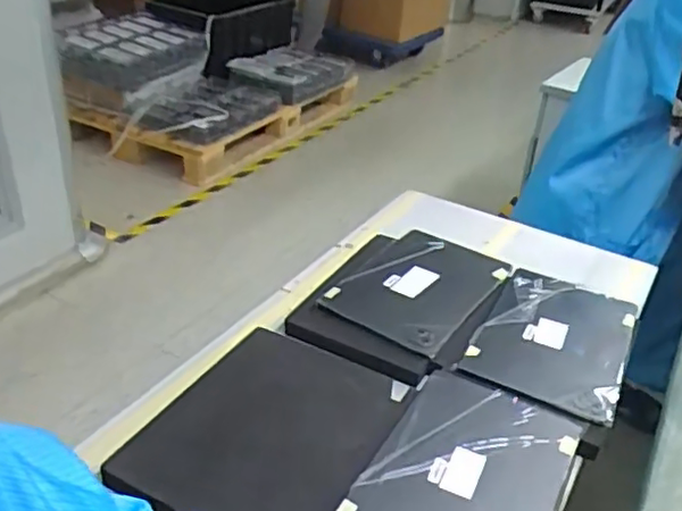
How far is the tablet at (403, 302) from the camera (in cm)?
90.0
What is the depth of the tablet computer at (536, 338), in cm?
82.4
